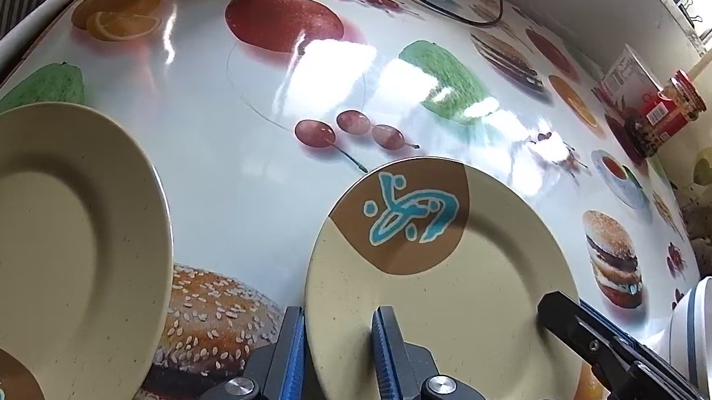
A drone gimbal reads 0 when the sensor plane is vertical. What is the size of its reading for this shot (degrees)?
53°
